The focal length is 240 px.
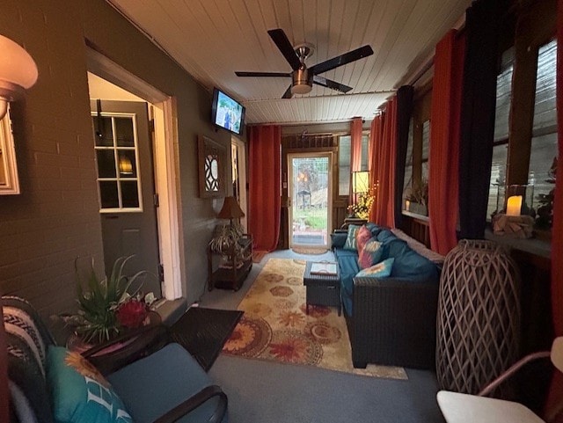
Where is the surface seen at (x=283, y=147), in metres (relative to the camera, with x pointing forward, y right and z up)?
(4.95, 0.05, 1.32)

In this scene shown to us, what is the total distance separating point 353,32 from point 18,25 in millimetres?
2080

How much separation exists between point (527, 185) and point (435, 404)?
57.9 inches

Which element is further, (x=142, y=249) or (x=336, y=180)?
(x=336, y=180)

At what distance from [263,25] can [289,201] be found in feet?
11.4

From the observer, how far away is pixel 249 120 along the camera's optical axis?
179 inches

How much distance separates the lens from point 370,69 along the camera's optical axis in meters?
2.60

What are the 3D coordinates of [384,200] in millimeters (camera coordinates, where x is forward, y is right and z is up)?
(3535, 1519, 155)

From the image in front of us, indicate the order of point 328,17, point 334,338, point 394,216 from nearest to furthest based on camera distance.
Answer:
point 328,17 < point 334,338 < point 394,216

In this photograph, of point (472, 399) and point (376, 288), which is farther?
point (376, 288)

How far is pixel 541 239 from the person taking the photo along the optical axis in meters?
1.35

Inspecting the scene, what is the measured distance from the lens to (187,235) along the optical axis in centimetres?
270

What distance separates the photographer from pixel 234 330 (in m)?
2.26

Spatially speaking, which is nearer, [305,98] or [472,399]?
[472,399]

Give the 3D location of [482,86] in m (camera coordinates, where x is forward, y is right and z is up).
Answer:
(1.53, 1.28, 0.79)

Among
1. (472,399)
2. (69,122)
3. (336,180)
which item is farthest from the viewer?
(336,180)

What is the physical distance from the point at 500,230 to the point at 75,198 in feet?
8.59

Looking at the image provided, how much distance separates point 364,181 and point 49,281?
14.0 feet

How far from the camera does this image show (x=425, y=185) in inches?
105

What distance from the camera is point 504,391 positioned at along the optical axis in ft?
4.35

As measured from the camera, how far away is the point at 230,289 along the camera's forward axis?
3.15 meters

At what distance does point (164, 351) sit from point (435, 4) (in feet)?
9.34

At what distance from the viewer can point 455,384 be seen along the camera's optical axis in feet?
4.58
